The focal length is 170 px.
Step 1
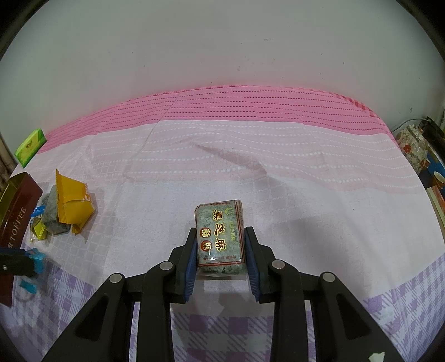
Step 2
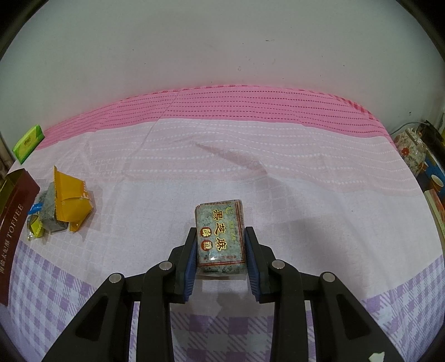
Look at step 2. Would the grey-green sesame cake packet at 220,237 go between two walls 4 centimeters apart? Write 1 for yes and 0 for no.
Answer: 1
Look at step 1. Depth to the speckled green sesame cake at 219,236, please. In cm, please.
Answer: 10.3 centimeters
